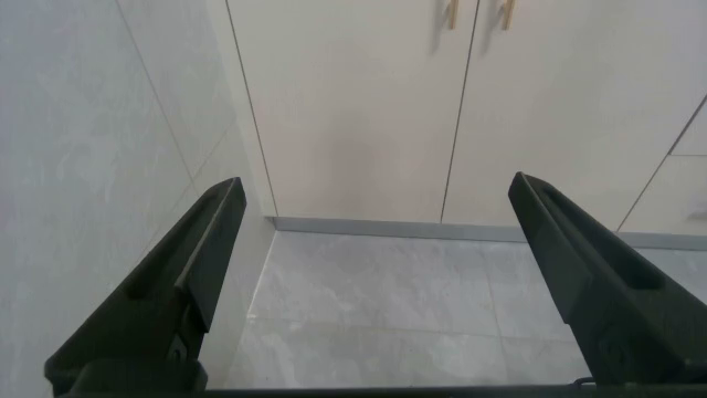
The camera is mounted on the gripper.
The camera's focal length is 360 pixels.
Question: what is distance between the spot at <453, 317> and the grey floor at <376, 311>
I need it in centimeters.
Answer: Approximately 17 centimeters

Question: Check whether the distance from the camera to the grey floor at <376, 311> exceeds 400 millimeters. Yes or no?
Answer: Yes

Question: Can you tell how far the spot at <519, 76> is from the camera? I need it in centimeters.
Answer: Approximately 60 centimeters

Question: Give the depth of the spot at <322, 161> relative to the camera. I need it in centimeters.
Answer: Approximately 76 centimeters

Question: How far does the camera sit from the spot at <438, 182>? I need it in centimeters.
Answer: Approximately 77 centimeters

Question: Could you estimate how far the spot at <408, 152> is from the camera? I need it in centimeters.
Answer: Approximately 72 centimeters

